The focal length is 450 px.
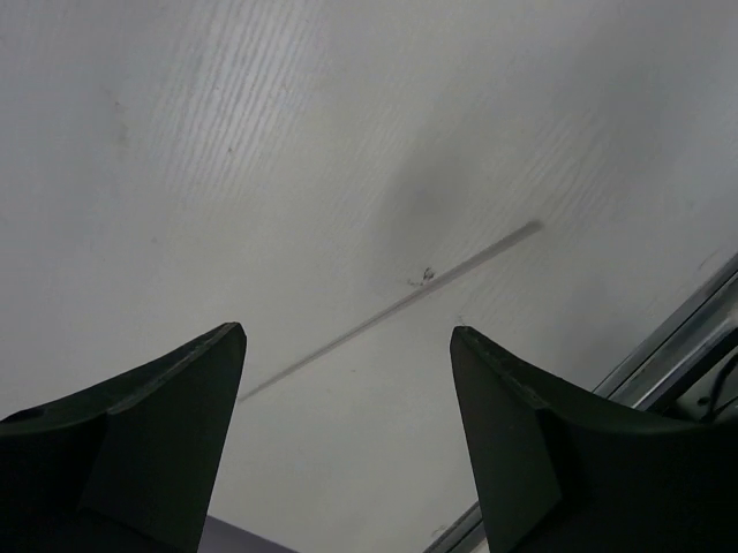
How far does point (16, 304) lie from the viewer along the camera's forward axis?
30.0 centimetres

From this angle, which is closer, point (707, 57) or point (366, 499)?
point (707, 57)

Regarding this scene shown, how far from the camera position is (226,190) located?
0.253 m

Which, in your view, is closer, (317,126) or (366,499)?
(317,126)

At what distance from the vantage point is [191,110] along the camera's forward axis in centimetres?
23.5

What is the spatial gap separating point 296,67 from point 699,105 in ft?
0.644

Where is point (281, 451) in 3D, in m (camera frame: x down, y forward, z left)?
(0.127, 0.341, 0.063)

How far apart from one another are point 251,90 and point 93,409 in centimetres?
19.3

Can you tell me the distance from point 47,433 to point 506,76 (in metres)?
0.226

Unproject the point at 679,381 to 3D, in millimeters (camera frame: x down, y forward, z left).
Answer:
(64, 289, -204)

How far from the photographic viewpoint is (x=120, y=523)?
7.7cm

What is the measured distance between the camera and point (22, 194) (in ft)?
0.866

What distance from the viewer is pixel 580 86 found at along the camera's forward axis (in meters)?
0.215

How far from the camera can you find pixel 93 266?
28.2cm

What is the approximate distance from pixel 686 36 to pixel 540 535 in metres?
0.231

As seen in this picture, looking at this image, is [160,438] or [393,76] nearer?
[160,438]

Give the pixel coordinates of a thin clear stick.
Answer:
(392,309)

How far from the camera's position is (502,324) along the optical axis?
27.7 centimetres
